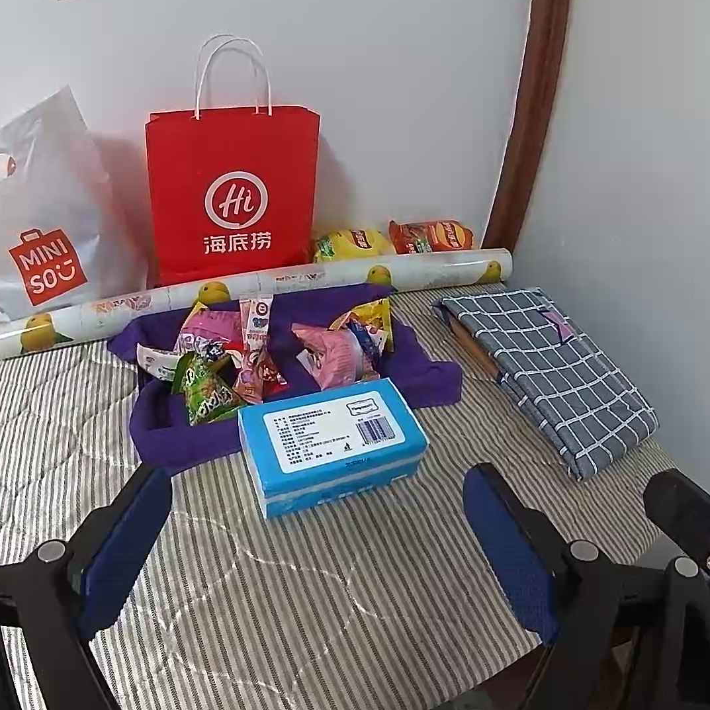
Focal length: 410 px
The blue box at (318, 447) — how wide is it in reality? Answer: 0.099m
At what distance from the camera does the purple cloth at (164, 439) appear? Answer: 0.357m
